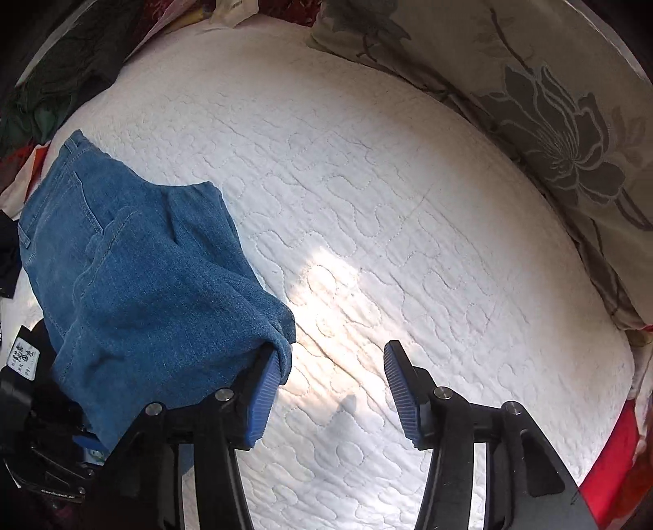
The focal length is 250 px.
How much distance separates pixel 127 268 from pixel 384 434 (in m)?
0.197

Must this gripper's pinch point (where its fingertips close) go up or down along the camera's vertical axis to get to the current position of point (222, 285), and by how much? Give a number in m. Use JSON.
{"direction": "up", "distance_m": 0.033}

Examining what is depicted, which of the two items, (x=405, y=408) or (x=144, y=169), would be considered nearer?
(x=405, y=408)

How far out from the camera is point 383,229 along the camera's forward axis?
6.57 inches

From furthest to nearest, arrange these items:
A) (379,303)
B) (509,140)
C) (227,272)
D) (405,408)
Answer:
(509,140) → (379,303) → (227,272) → (405,408)

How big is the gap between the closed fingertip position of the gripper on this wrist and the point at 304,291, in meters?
0.045

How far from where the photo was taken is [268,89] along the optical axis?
0.198 m

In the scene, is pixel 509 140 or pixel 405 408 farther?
pixel 509 140

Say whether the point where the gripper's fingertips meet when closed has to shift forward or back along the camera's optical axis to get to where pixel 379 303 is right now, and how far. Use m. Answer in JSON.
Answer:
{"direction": "forward", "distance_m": 0.029}

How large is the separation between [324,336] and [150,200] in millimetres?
160

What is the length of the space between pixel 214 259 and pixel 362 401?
12.8 centimetres

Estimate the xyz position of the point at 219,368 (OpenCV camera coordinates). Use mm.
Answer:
(-61, 48, 121)

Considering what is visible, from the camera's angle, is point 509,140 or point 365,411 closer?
point 365,411

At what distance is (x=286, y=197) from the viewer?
0.166 meters

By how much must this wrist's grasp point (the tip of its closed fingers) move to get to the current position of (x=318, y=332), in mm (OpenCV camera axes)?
(-10, -4, 25)

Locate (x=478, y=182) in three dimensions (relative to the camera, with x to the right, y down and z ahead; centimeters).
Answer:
(13.2, -8.9, 18.7)

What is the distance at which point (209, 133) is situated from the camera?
0.180 meters

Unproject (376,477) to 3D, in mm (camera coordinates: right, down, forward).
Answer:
(31, 142, 137)

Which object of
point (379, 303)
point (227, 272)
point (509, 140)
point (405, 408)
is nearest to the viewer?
point (405, 408)

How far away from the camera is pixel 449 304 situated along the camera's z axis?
0.160 meters

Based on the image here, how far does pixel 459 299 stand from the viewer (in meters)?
0.162

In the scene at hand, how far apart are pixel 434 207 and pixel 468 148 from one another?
9.8cm

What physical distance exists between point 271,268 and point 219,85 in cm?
23.9

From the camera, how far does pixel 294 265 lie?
0.522 feet

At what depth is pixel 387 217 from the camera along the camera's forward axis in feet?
0.554

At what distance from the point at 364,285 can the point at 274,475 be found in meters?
0.151

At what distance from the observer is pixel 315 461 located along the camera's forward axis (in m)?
0.139
